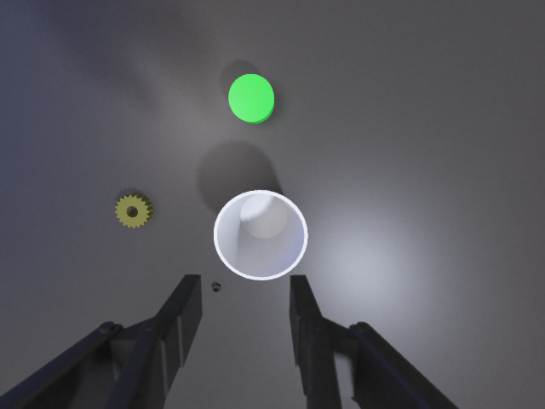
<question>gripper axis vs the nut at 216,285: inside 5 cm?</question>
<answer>no</answer>
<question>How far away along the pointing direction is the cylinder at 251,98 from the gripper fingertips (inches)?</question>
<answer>approximately 6.4 in</answer>
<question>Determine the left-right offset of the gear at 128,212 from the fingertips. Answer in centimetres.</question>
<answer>14.4 cm left</answer>
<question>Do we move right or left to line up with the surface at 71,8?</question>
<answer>left</answer>
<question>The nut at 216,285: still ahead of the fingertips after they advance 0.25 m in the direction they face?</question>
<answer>no</answer>
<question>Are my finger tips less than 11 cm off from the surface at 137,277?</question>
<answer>no</answer>
